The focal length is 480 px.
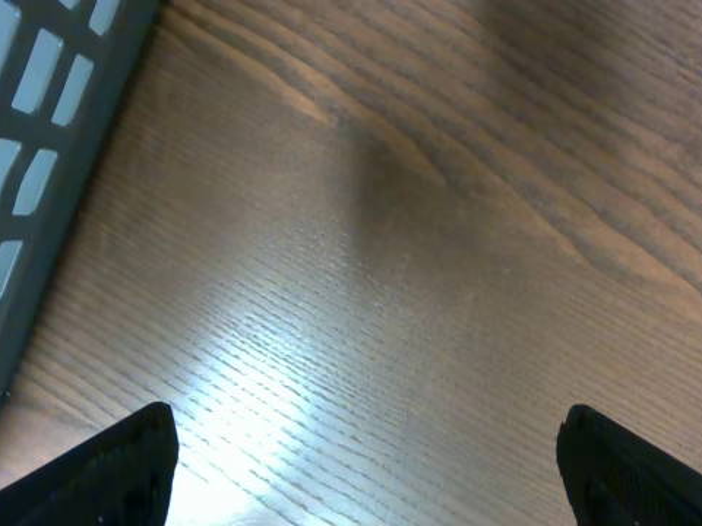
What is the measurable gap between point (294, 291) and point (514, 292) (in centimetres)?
10.4

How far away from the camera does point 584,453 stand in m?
0.083

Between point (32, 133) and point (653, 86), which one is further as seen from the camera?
point (653, 86)

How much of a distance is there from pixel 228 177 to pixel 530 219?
0.144m

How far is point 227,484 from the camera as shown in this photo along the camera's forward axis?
9.17 inches

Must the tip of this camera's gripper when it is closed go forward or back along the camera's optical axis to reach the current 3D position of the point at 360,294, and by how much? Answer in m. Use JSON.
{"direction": "forward", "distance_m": 0.131}

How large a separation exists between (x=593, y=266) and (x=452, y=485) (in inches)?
4.94

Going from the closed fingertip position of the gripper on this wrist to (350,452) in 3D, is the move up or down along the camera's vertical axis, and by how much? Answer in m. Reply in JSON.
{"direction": "down", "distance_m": 0.058}

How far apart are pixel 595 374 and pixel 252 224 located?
180mm

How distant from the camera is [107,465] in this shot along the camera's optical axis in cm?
7.6

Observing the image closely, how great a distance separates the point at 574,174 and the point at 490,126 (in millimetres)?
46

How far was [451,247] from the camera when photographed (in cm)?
22.4

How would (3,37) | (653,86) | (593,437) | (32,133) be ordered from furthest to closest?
(653,86), (32,133), (3,37), (593,437)

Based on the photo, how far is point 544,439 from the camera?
8.89 inches

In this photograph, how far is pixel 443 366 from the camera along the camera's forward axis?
0.226 m

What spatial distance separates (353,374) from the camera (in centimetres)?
22.8

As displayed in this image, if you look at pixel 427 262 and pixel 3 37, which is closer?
pixel 3 37

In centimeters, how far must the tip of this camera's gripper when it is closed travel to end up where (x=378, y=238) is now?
13.8

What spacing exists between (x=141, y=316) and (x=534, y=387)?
192mm

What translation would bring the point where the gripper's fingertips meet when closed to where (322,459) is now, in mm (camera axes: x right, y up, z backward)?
(-16, -62, -135)

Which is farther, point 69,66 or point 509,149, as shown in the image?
point 509,149

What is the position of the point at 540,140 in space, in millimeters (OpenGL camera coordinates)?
(89, 58, -221)

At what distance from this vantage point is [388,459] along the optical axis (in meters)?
0.229

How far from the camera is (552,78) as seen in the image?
219 mm

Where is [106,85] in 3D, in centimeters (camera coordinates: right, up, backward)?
(-10.2, 7.4, -20.0)

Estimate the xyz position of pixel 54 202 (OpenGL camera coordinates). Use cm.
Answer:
(-12.3, 2.5, -20.0)

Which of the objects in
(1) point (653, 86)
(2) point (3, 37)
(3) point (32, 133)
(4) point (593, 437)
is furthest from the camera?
(1) point (653, 86)
